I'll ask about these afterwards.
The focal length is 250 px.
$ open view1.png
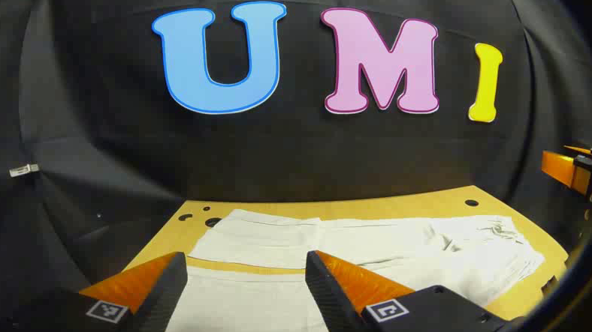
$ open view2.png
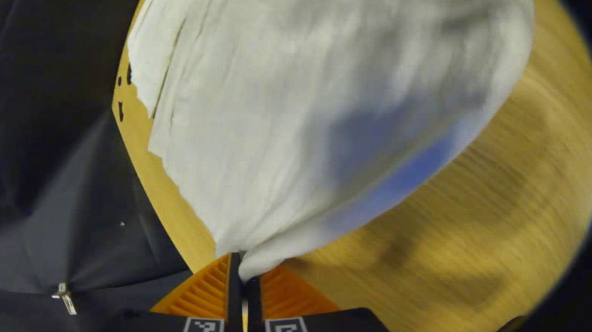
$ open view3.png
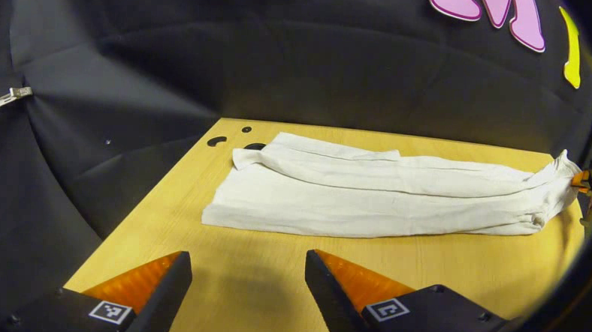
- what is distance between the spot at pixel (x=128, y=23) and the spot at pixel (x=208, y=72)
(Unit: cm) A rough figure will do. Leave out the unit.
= 22
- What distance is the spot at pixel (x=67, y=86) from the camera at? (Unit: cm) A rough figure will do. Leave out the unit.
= 32
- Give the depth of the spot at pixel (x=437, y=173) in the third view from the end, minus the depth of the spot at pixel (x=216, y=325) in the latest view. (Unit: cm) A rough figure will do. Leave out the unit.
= 48
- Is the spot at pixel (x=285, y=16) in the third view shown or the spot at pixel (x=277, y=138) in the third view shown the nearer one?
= spot at pixel (x=285, y=16) in the third view shown
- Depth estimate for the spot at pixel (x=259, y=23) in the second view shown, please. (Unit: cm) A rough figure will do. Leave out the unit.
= 14
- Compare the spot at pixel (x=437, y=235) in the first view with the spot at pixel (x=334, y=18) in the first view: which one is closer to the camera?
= spot at pixel (x=334, y=18) in the first view
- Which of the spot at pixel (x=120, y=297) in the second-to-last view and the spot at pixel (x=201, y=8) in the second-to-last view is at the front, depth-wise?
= spot at pixel (x=201, y=8) in the second-to-last view
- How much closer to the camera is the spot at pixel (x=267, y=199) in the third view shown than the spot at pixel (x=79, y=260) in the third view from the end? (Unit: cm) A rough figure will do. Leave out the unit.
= 11
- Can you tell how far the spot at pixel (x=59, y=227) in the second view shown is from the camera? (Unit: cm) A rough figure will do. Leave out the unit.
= 32
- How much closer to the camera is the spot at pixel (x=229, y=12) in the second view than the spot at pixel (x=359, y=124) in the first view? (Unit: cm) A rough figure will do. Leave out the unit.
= 41
